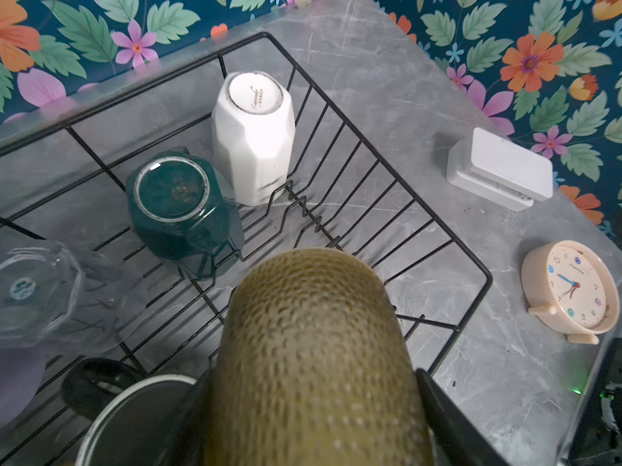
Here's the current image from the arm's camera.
- Distance to pixel (614,160) exceeds distance to pixel (542,321) by how much? Report lengths in meters. Digits only.
= 0.069
- the camera and pixel (133,76) more than 0.8 m apart? Yes or no?
= No
- depth from camera for pixel (415,267)
Report lengths in meters. Digits only.
= 0.358
- What's the depth to pixel (241,117)? Report lengths in meters. Digits only.
= 0.211
- i need the depth for pixel (397,105)
Report lengths in meters. Digits only.
= 0.445
- In this picture, how far from the camera is pixel (501,108)? Report lengths in meters. Digits only.
= 0.514
- Using depth, how far is pixel (397,105) from pixel (501,108)? Report lengths in meters. Digits only.
= 0.247
- Distance of pixel (415,267) relative to pixel (542,321)? Report lengths in meters. Digits only.
= 0.206
